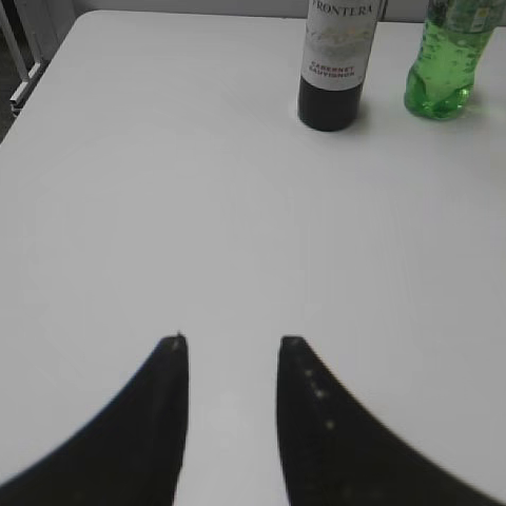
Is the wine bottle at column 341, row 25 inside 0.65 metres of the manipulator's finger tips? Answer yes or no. Yes
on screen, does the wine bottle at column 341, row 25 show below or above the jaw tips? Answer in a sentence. The wine bottle at column 341, row 25 appears above the jaw tips in the picture.
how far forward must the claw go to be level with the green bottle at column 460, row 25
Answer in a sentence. For the fingertips to be even with the green bottle at column 460, row 25, the arm must advance 39.0 centimetres.
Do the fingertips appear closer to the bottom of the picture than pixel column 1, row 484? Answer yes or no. No.
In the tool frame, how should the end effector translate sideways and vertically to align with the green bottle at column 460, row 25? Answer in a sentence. Move the gripper 20.2 centimetres to the right and 8.7 centimetres up.
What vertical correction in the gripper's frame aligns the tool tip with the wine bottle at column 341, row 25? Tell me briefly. Move the gripper 8.6 centimetres up.
